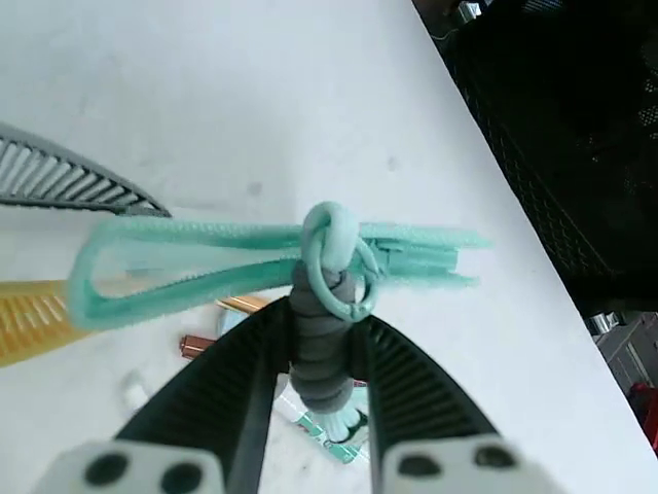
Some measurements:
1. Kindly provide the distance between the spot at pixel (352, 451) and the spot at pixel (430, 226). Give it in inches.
about 7.8 inches
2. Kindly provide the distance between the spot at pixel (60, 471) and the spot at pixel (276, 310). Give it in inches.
about 2.6 inches
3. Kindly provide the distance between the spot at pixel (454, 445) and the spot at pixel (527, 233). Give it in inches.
about 16.8 inches
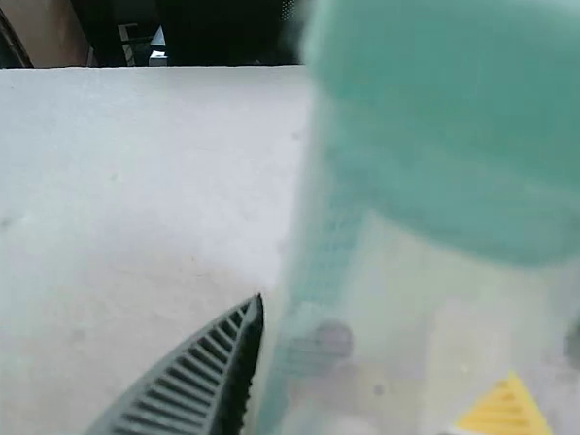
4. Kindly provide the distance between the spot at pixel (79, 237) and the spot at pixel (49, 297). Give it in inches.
about 1.8 inches
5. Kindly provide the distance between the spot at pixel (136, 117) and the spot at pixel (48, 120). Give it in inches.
about 2.8 inches
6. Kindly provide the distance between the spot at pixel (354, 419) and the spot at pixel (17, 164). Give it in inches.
about 12.0 inches
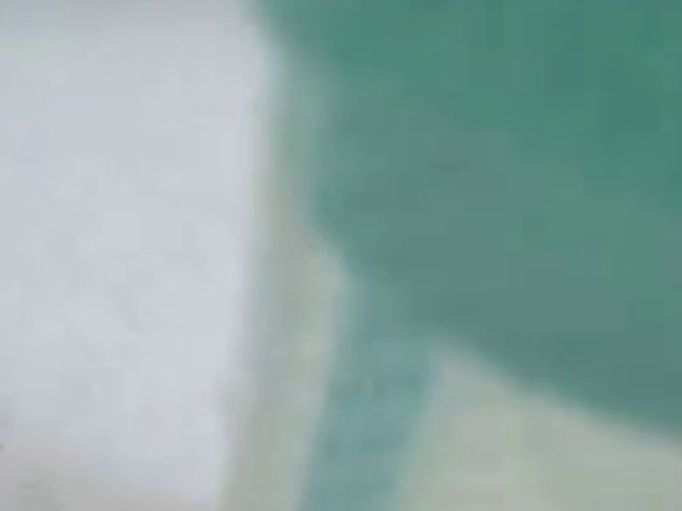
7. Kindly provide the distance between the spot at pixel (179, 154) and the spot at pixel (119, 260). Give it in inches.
about 2.0 inches
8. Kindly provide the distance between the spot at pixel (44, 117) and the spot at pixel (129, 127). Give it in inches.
about 1.1 inches
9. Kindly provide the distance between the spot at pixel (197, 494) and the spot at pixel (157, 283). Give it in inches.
about 3.0 inches
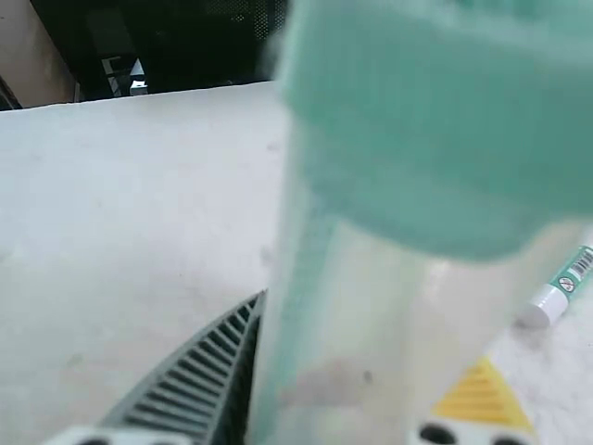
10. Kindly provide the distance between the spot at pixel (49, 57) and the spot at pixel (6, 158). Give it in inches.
about 37.9 inches
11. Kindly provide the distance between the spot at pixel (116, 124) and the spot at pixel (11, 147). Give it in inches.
about 3.6 inches
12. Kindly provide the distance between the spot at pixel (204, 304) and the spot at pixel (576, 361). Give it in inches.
about 8.7 inches
